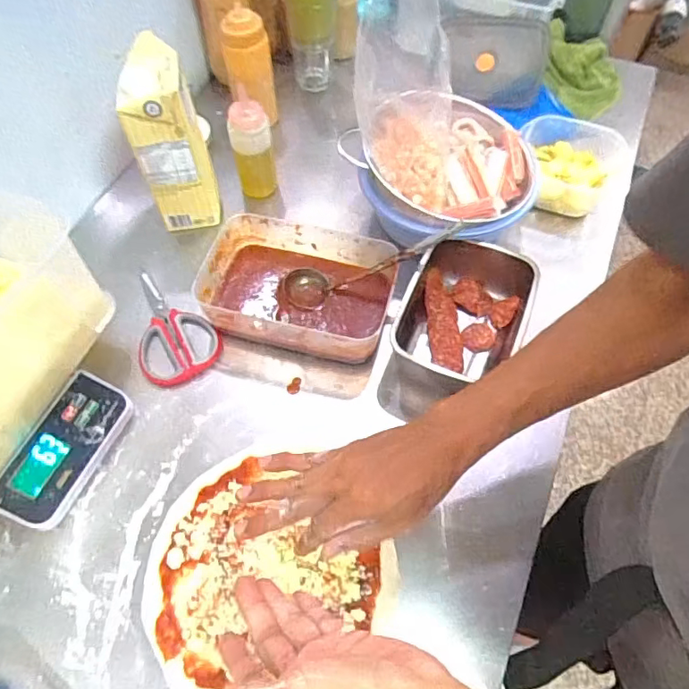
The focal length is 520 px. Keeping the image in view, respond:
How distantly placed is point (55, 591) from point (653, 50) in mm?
2292

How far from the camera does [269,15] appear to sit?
84.6 cm

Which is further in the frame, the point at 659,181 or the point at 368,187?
the point at 368,187

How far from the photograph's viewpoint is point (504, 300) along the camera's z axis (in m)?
0.626

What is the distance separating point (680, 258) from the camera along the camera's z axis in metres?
0.347

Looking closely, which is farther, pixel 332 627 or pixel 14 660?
pixel 14 660

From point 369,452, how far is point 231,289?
1.091 feet

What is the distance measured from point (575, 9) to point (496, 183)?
42.9 centimetres

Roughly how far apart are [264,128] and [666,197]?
1.615ft

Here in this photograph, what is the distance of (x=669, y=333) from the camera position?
1.271ft

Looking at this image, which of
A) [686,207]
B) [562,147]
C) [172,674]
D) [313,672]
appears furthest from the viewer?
[562,147]

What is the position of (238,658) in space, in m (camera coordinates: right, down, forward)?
(-0.076, 0.225, 0.369)

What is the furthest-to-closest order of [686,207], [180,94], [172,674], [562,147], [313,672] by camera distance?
[562,147], [180,94], [172,674], [686,207], [313,672]

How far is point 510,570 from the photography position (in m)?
0.491

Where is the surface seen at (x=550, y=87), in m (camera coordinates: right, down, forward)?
(0.317, -0.398, 0.806)

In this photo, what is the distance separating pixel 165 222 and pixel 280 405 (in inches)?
12.04

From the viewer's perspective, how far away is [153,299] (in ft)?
2.060

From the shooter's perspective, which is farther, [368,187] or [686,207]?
[368,187]

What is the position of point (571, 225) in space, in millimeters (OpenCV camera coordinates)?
(306, -160, 704)

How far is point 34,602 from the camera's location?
480mm

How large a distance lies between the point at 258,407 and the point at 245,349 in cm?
8.0

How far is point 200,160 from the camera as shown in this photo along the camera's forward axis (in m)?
0.630

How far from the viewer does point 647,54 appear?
1.847m
